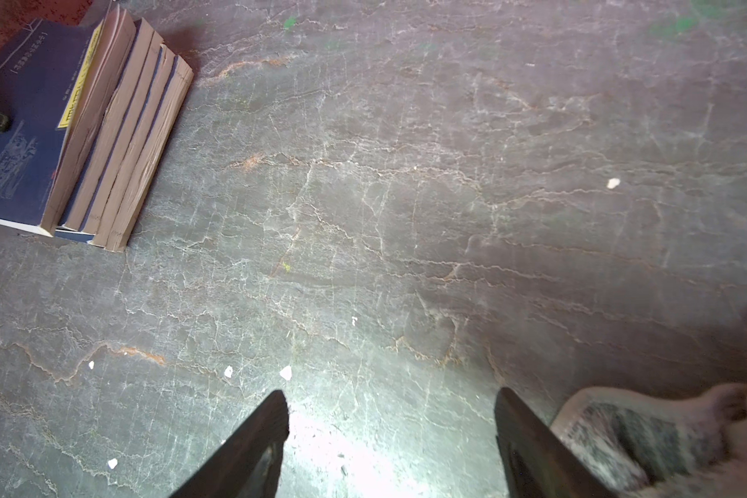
From the wrist camera view, how far is the grey cloth near 688,436 from the fingertips in millimetres? -> 129
